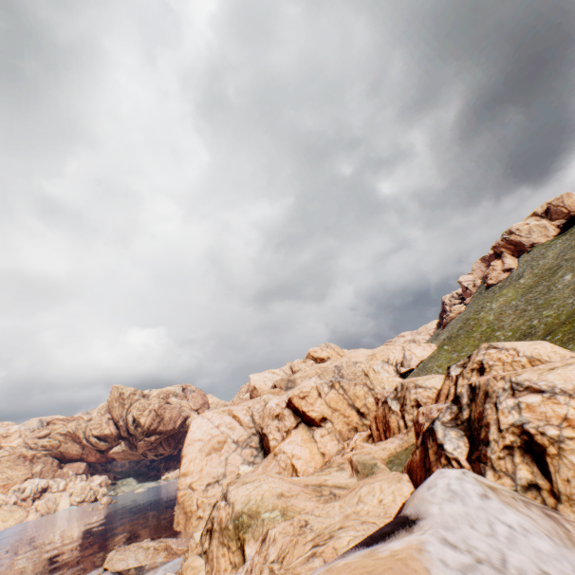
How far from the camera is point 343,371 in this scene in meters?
68.6

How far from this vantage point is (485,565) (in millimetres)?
3549

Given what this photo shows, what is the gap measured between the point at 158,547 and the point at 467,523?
54.6m

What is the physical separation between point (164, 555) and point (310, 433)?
30376 millimetres

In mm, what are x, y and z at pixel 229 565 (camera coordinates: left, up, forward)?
(4344, -20918, 22702)

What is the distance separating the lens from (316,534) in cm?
1617

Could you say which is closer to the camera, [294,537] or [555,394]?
[555,394]

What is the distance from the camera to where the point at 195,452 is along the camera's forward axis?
66.3 metres

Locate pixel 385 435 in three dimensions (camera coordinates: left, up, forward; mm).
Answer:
(-14584, -22102, 44330)

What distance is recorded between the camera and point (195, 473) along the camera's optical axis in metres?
63.0

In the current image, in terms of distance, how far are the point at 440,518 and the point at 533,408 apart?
41.4ft

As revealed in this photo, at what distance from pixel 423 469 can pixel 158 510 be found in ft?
273

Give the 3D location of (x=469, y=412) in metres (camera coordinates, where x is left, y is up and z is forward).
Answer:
(-10.61, -7.33, 17.37)

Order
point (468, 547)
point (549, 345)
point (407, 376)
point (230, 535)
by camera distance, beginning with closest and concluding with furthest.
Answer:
1. point (468, 547)
2. point (230, 535)
3. point (549, 345)
4. point (407, 376)

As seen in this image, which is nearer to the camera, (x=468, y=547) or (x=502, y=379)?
(x=468, y=547)

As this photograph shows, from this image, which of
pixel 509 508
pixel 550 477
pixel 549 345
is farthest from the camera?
pixel 549 345

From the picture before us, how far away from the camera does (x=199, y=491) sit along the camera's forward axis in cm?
6078

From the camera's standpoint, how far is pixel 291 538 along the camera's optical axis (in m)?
16.0

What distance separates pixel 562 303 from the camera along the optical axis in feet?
177

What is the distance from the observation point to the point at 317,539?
49.5 ft

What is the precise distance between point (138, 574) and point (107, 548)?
70.0ft

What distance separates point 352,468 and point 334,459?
543 cm

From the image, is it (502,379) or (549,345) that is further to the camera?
(549,345)
